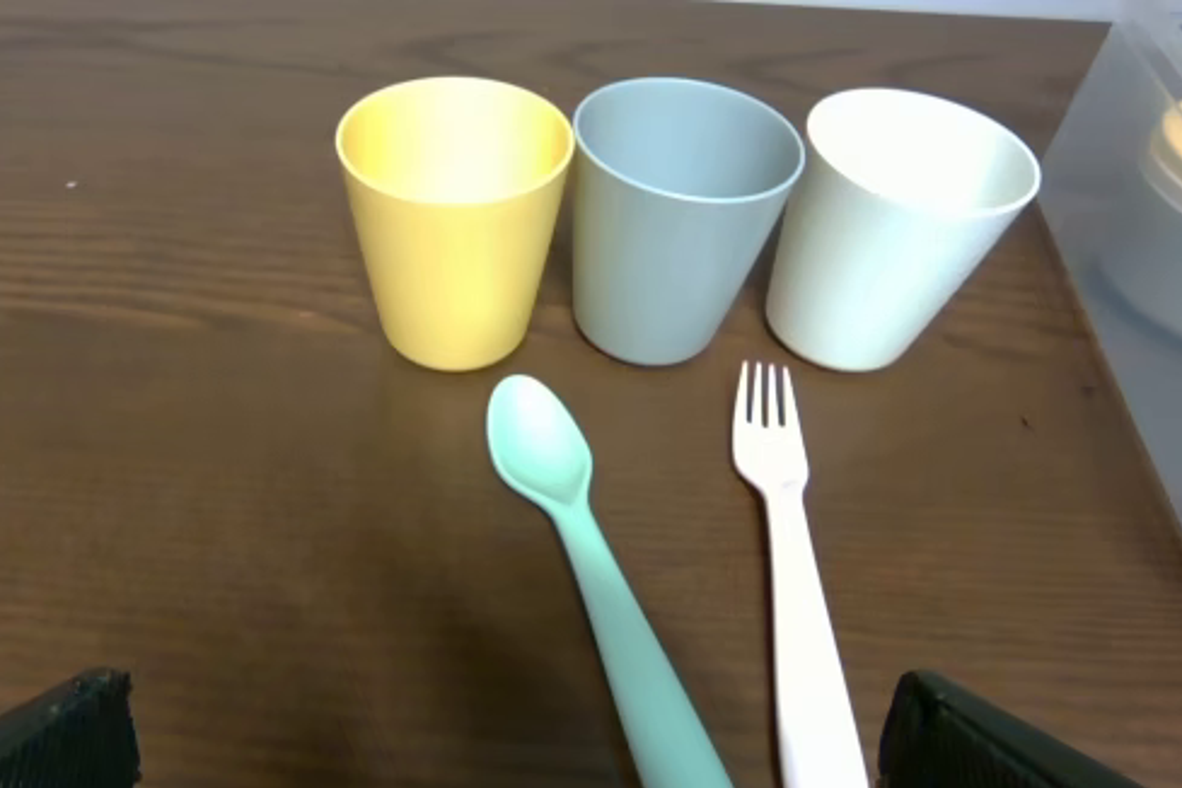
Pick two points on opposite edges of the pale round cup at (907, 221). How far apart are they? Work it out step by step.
Actual span ≈ 9.9 cm
Opposite edges: (873, 368), (936, 97)
Span in pixels = √((936 - 873)² + (368 - 97)²) = 278 px
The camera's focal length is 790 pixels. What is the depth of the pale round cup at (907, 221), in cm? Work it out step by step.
Distance from the camera = focal length · actual span / span in pixels = 790 · 9.9 / 278 = 28.1 cm
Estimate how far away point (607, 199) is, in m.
0.249
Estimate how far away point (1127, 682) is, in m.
0.230
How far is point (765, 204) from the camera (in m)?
0.240
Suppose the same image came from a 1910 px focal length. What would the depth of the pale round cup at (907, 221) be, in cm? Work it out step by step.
Distance from the camera = focal length · actual span / span in pixels = 1910 · 9.9 / 278 = 68.0 cm
